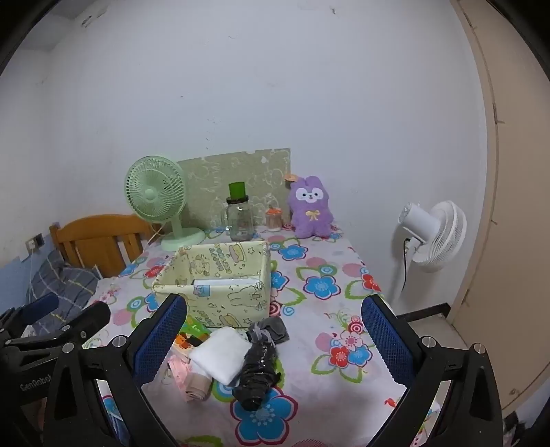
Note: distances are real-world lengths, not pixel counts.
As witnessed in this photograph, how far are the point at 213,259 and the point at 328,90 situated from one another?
2.251 feet

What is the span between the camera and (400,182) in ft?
2.43

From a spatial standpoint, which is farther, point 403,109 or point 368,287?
point 403,109

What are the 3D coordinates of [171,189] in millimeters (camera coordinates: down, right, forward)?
(-132, -294, 551)

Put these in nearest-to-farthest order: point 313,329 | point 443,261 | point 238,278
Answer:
point 313,329 → point 238,278 → point 443,261

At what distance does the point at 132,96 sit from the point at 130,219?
1.802 ft

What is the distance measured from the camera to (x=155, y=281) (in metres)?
0.32

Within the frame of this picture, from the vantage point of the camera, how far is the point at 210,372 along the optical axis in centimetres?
23.2

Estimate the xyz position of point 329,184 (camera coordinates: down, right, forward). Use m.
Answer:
(-0.191, 0.211, 0.756)

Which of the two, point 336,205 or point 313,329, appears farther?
point 336,205

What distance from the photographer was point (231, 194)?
64.9 centimetres

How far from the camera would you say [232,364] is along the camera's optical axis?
0.25 m

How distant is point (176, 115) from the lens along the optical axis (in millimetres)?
649

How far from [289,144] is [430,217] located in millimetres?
582

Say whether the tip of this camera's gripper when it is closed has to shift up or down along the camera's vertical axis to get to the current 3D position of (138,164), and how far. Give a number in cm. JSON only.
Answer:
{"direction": "up", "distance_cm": 24.6}

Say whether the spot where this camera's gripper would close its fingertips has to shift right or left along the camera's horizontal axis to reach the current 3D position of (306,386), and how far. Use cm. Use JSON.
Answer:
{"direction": "right", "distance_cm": 4.4}

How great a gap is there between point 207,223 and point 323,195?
462mm

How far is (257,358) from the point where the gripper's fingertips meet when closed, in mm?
175

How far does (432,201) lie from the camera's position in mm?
762

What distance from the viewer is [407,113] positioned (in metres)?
0.62

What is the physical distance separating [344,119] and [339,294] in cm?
61.3

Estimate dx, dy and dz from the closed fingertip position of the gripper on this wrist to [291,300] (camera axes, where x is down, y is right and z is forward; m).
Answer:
(0.092, 0.035, 0.279)

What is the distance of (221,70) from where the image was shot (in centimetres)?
58.5

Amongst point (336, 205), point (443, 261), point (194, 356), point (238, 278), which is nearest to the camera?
point (194, 356)

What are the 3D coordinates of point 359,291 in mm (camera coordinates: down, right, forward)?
(116, 180, 409)

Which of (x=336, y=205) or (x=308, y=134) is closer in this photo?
(x=308, y=134)

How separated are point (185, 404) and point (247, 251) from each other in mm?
320
